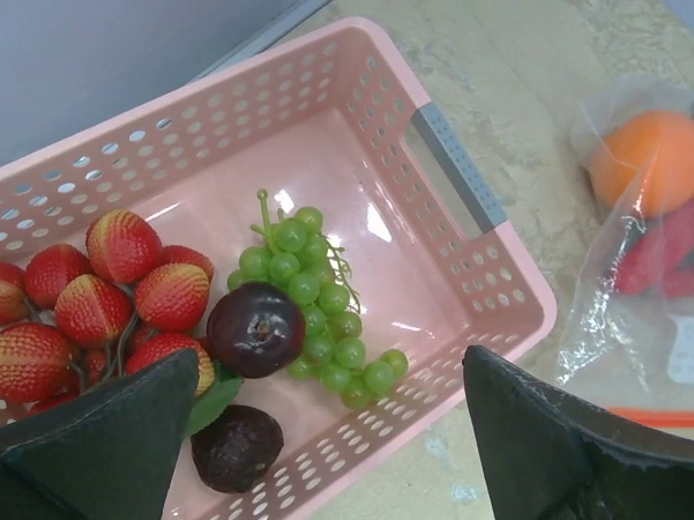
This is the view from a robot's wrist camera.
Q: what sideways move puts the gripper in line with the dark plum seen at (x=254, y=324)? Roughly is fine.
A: 43mm left
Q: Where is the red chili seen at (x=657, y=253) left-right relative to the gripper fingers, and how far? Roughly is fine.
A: 231mm right
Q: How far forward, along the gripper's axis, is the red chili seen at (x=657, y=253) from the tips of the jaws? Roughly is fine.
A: 151mm
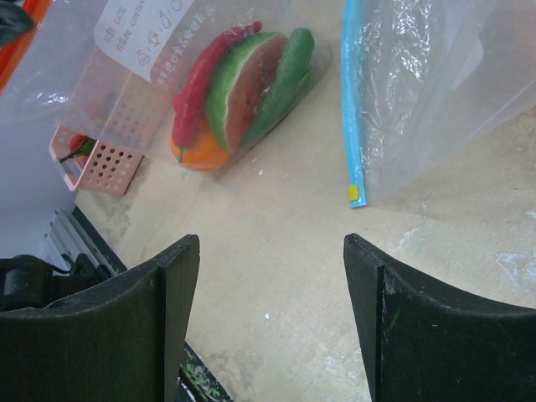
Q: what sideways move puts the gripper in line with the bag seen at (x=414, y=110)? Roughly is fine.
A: 130mm right
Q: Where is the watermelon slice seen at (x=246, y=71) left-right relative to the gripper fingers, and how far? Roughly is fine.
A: 26mm left
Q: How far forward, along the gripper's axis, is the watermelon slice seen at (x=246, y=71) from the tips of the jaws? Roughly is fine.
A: 230mm
